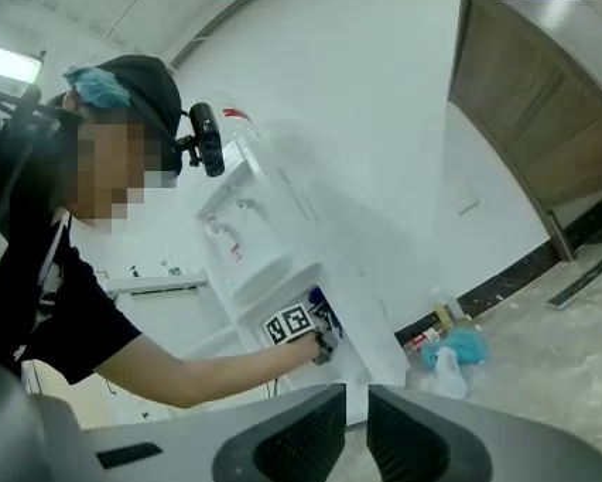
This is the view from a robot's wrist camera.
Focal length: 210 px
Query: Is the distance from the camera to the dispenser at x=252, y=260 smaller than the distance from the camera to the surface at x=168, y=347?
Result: yep
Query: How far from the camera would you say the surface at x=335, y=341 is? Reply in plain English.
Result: Relative to the camera, the surface at x=335, y=341 sits at a depth of 49.9 cm.
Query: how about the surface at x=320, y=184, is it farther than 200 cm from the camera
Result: nope
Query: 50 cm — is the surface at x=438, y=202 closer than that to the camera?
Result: nope
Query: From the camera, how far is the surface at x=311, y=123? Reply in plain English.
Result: The distance between the lens and the surface at x=311, y=123 is 96.5 cm.
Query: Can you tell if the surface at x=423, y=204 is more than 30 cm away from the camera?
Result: yep
